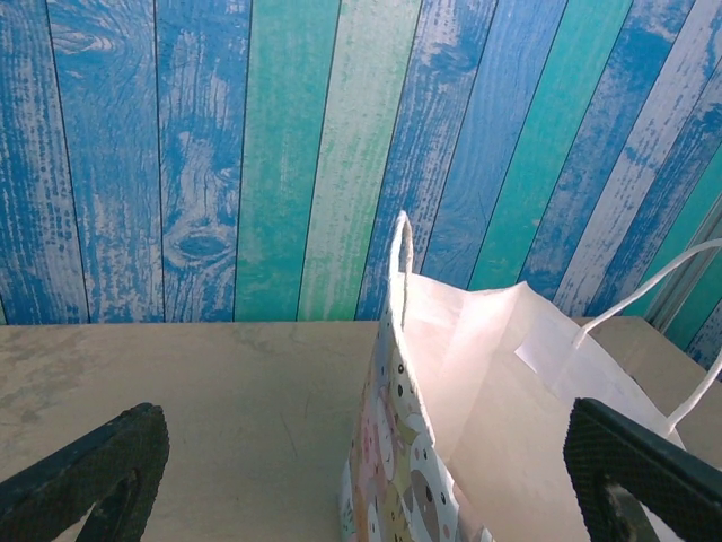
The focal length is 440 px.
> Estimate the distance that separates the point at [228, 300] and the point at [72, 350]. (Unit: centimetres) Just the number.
20.0
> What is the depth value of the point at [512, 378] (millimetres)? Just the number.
347
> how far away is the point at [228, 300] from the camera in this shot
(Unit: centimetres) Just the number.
64.3
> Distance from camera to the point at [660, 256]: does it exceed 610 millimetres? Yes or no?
yes
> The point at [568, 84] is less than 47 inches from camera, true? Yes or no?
yes
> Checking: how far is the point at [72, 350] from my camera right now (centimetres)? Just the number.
53.8
